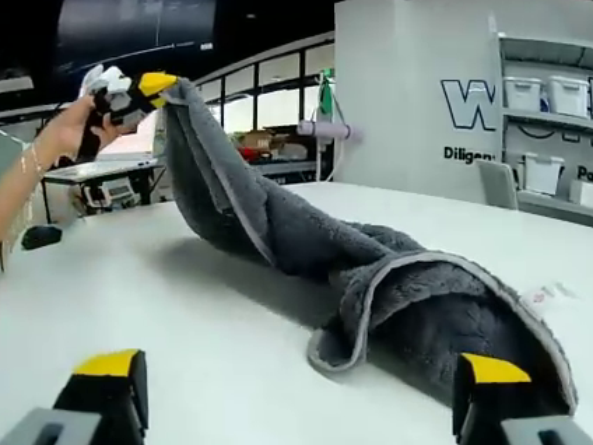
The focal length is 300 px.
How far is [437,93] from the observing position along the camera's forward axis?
2244 mm

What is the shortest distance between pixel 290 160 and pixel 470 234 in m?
2.302

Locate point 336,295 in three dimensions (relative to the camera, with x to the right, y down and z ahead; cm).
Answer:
(4.4, 8.1, 31.6)

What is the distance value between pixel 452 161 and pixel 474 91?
678 mm

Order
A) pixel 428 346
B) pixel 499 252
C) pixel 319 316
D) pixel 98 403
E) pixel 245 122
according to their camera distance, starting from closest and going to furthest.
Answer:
pixel 98 403, pixel 428 346, pixel 319 316, pixel 499 252, pixel 245 122

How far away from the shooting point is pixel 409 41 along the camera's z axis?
2.251m

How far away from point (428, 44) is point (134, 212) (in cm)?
273.3

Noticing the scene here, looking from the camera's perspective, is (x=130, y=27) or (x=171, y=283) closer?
(x=171, y=283)

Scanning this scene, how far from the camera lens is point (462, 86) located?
2.080 metres

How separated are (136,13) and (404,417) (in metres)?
0.996

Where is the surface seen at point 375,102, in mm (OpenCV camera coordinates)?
(745, -1132, 2551)

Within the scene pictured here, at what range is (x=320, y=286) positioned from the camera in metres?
0.339

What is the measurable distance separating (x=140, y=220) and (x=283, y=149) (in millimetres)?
2363

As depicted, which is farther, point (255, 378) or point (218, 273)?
point (218, 273)

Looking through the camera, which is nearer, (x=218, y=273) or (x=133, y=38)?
(x=218, y=273)

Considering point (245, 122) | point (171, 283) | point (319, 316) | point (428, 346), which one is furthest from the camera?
point (245, 122)

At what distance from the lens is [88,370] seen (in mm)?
77

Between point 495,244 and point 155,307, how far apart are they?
561 millimetres

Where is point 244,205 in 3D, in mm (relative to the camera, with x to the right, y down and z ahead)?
(-58, -19, 319)

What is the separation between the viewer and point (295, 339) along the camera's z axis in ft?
0.786

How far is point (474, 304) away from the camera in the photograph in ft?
0.565

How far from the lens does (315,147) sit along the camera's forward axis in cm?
277.9

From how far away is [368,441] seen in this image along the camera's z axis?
0.134 meters
